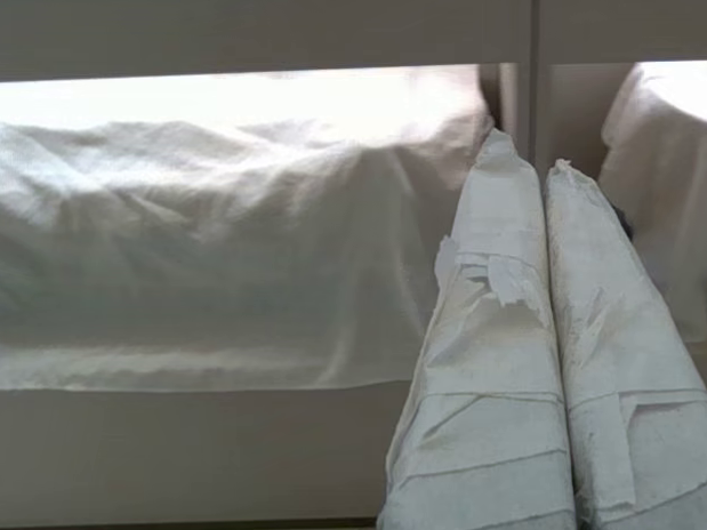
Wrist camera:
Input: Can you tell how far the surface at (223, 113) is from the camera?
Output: 0.937 m.
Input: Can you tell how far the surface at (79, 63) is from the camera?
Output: 0.646 m.
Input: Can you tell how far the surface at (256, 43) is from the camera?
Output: 0.613 m.
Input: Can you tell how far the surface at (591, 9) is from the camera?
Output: 0.554 m.
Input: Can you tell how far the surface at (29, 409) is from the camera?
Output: 1.004 m.
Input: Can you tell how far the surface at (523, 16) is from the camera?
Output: 0.568 m.
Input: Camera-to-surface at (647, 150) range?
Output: 0.829 m.
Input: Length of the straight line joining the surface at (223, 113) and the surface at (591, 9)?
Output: 0.513 m.
